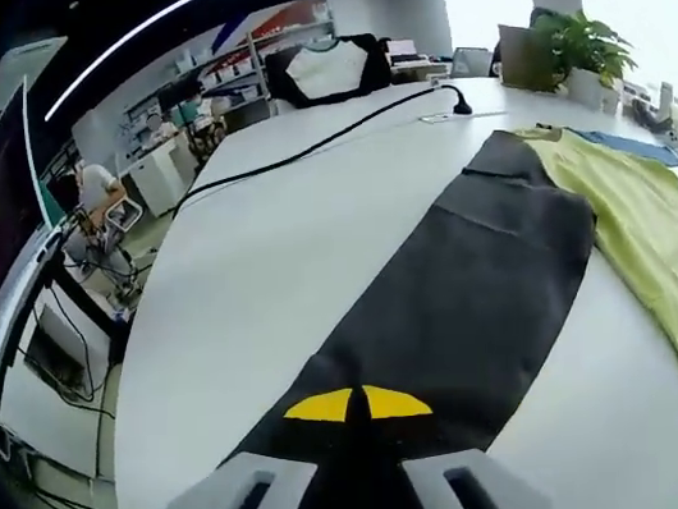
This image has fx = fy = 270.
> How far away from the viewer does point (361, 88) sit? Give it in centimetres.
86.7 cm
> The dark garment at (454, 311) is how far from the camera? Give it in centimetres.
13.4 cm
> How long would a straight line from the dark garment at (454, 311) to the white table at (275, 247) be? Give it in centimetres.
15.3 cm
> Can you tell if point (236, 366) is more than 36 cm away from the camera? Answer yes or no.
no
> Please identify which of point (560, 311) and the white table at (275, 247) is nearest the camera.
point (560, 311)
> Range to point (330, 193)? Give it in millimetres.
272 mm
